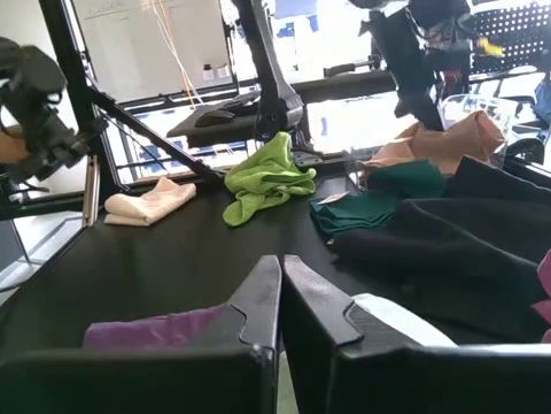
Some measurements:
Estimate depth: the spot at x=152, y=221. Roughly is fine. Don't use digits.
Answer:
six hundred thirteen millimetres
Estimate depth: the spot at x=382, y=329. Roughly is fine. Don't use digits.
Answer:
sixty-five millimetres
Estimate depth: the spot at x=210, y=197. Roughly is fine. Don't use digits.
Answer:
seven hundred seven millimetres
Estimate depth: the spot at x=372, y=22. Roughly is fine. Don't use digits.
Answer:
five hundred sixty-five millimetres
Estimate depth: the spot at x=90, y=36. Roughly is fine. Don't use digits.
Answer:
three thousand two hundred fifty millimetres
Estimate depth: the spot at x=186, y=79. Roughly is fine. Don't use digits.
Answer:
three thousand three hundred forty millimetres
Tell me the distance between the spot at x=90, y=36 and the spot at x=152, y=221. Roughly is fine. Don't use digits.
Answer:
three thousand four hundred millimetres
